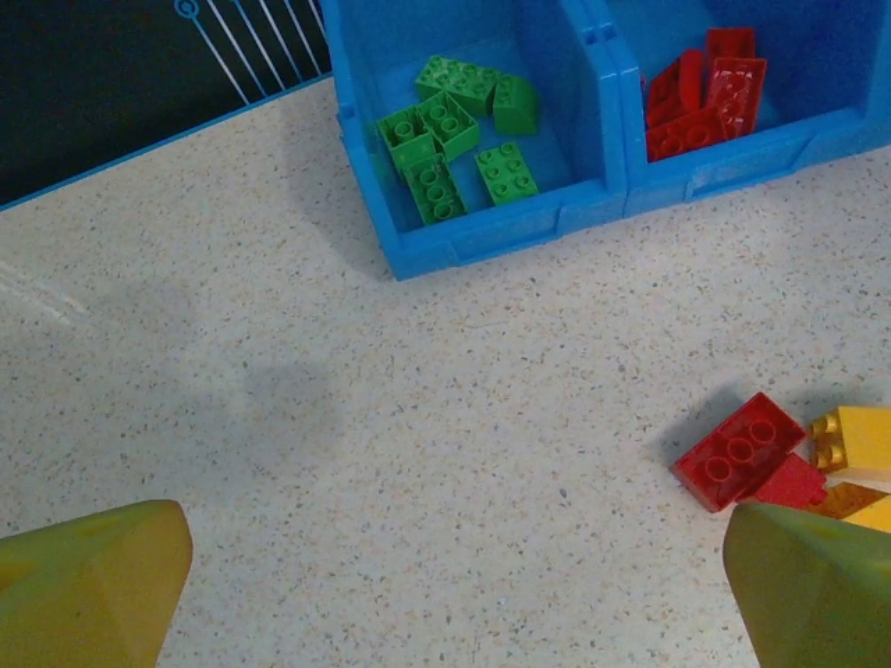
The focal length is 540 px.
est. length of the loose red lego @ [738, 452]:
6.7 cm
lens-to-loose red lego @ [738, 452] distance:
28.9 cm
